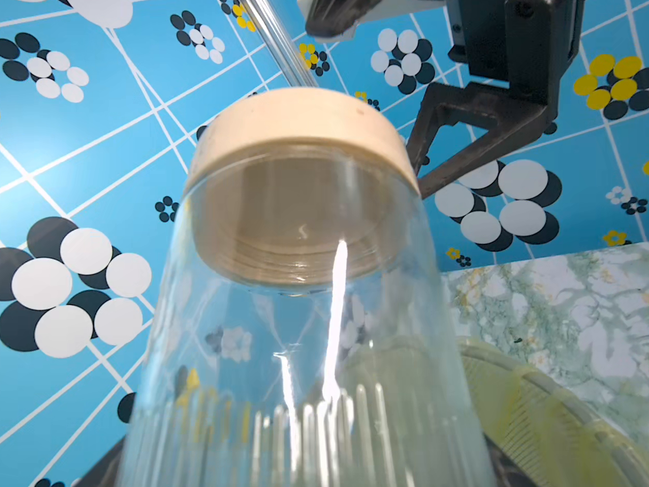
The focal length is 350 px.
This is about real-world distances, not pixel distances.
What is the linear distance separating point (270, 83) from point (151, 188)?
1.122 feet

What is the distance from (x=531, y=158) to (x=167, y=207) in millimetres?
621

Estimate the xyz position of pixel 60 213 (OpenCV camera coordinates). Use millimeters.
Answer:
(-319, -35, 394)

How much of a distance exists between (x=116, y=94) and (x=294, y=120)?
49.9 centimetres

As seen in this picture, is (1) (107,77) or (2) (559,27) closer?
(2) (559,27)

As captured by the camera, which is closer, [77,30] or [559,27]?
[559,27]

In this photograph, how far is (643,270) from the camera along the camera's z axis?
0.556 meters

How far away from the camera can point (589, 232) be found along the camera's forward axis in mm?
674

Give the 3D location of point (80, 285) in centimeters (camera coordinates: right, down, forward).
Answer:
(-29.5, 4.8, 39.6)

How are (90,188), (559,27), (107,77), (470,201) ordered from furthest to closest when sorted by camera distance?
(470,201) > (107,77) > (90,188) > (559,27)

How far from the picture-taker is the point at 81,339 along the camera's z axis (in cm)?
38.8

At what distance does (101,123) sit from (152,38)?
16.6 cm

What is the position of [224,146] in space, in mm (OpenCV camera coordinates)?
(-28, -25, 95)

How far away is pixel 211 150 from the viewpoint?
9.7 centimetres

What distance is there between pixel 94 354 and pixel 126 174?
22.4 cm

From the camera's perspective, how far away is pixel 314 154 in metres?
0.089

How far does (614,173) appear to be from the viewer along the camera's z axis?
60.3 centimetres

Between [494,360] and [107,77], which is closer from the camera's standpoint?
[494,360]

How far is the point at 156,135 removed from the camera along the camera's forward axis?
50.2cm

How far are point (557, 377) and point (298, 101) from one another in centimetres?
56.1

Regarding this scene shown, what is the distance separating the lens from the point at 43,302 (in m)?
0.367

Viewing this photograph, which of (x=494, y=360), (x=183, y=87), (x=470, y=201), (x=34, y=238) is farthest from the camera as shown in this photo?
(x=470, y=201)

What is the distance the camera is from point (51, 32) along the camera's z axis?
1.375 feet
